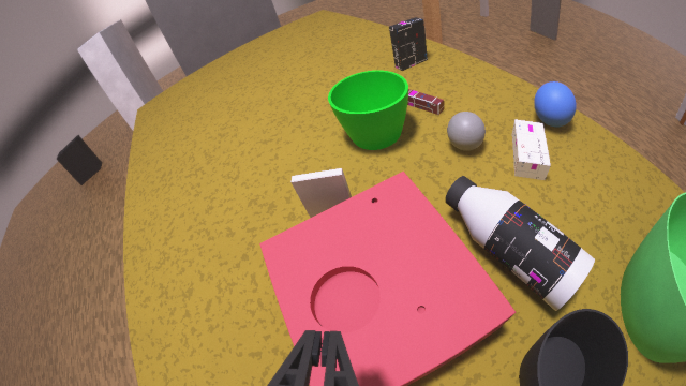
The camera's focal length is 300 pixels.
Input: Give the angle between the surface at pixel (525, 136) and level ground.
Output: Roughly 0 deg.
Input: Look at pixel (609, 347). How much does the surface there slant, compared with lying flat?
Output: Roughly 84 deg.
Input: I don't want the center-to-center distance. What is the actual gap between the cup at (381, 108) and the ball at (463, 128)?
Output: Roughly 2 in.
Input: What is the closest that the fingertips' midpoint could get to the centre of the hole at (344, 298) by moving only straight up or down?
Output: Roughly 2 in.
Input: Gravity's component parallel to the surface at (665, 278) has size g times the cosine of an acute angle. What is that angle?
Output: Roughly 0 deg.
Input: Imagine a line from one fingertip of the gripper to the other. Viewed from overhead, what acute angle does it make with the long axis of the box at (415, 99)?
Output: Roughly 41 deg.
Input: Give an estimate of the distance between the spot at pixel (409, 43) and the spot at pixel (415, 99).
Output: Roughly 5 in.
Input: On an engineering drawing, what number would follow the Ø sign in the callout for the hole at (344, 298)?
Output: Roughly 2 in.
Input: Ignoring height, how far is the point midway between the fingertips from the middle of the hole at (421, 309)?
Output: Roughly 2 in.
